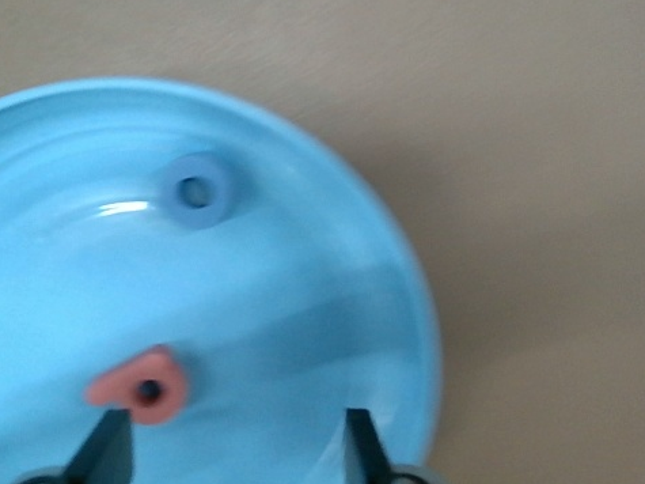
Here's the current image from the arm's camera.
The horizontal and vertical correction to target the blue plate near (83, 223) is 5.2 cm left and 6.4 cm up.
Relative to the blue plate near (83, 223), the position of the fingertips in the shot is lower.
